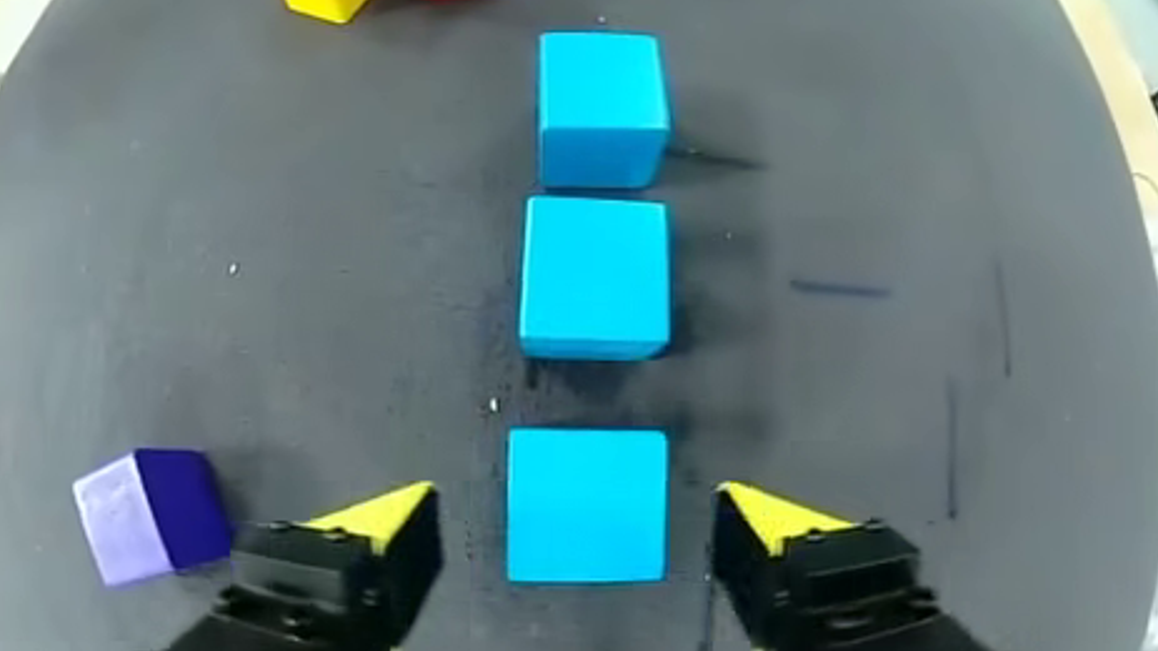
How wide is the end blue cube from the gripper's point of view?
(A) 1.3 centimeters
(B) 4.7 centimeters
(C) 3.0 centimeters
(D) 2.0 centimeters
C
